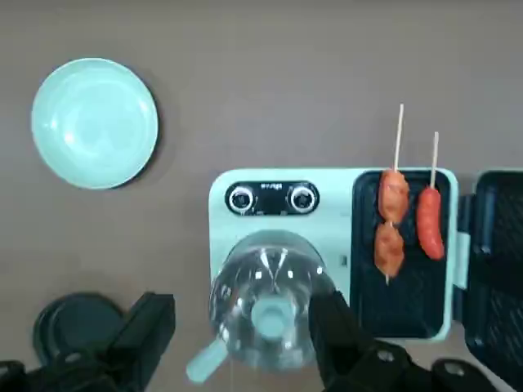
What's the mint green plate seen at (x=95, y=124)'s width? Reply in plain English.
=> Best guess: 198 mm.
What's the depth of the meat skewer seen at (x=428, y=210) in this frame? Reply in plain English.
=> Looks like 425 mm.
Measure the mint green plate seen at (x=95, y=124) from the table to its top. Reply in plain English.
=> It stands 21 mm high.
